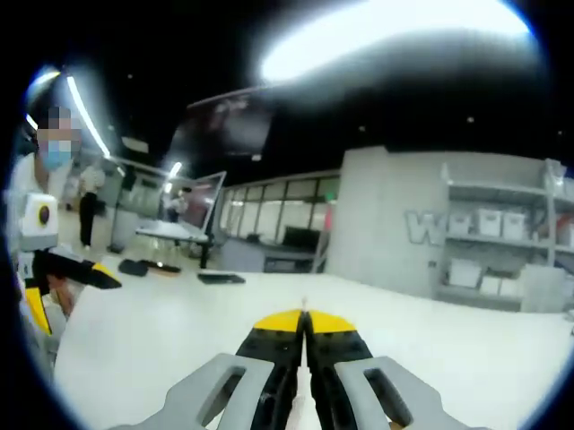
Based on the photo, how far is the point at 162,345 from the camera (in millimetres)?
177

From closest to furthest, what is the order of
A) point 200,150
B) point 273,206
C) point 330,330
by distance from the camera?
point 330,330, point 200,150, point 273,206

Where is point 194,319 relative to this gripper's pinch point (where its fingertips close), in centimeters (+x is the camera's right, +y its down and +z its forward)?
(-21.5, 13.4, 16.5)

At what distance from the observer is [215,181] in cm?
66.1

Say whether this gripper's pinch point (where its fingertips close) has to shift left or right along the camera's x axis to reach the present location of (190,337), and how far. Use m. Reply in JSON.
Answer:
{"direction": "left", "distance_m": 0.188}

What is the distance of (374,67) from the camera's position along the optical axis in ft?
5.24

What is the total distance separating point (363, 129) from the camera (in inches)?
113.21

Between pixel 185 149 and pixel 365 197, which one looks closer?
pixel 185 149

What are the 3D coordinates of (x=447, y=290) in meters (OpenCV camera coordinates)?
(1.872, 0.867, 1.739)

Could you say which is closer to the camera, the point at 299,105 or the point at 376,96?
the point at 376,96

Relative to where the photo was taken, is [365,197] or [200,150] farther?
[365,197]

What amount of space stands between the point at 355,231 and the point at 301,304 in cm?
284.8

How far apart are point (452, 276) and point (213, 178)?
8.936 ft

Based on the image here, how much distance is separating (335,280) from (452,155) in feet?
10.45

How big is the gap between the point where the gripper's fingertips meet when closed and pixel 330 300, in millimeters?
565

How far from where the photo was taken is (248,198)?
210.84 inches

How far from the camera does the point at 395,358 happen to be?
0.840 ft

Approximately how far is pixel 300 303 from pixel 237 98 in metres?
0.84

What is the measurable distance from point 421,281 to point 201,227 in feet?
9.81

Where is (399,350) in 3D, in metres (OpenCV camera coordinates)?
(0.210, 0.268, 0.286)

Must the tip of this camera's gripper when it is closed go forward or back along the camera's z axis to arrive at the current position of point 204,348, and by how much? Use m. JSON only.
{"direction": "forward", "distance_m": 0.087}

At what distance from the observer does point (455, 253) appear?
2084mm

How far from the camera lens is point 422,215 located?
2.64 meters

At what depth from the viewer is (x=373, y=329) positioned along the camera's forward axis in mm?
408

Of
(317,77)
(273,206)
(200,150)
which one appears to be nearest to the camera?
(200,150)

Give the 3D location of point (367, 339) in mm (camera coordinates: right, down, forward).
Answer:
(152, 263, 344)

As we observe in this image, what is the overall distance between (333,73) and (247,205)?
419.2 cm
